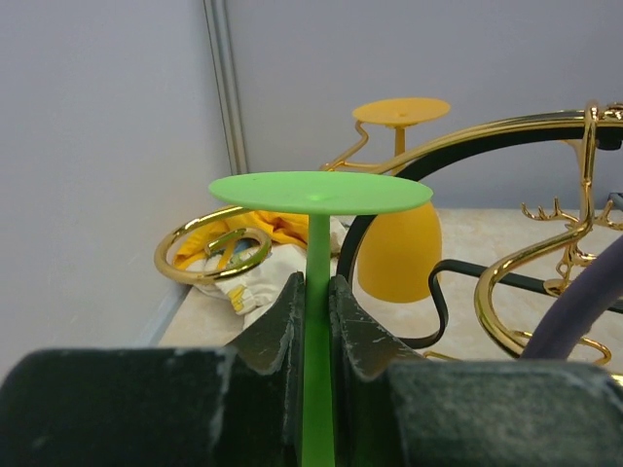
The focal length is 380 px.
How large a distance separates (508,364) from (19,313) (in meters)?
0.378

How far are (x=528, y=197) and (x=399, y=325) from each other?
0.468 m

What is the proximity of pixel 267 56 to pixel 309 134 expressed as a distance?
156 mm

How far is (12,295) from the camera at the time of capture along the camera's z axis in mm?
298

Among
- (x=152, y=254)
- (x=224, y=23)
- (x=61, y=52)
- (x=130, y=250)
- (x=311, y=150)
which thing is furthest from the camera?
(x=311, y=150)

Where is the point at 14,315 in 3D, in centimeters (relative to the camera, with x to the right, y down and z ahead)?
(-24.1, 6.5, 30.0)

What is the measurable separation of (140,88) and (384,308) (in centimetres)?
40.9

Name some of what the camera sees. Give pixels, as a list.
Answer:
- green wine glass (321,191)

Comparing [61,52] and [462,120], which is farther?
[462,120]

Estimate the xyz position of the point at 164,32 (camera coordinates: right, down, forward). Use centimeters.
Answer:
(-20.8, -27.5, 51.4)

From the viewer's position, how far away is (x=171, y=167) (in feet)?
1.764

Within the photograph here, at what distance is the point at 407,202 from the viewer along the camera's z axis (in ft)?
0.387

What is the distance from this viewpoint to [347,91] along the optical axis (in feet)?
2.256

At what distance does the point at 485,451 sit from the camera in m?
0.029

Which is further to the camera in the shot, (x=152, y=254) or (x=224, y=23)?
(x=224, y=23)

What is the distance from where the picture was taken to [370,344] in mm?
80

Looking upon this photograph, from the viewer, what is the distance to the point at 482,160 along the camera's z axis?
2.359ft

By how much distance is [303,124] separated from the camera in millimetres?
726
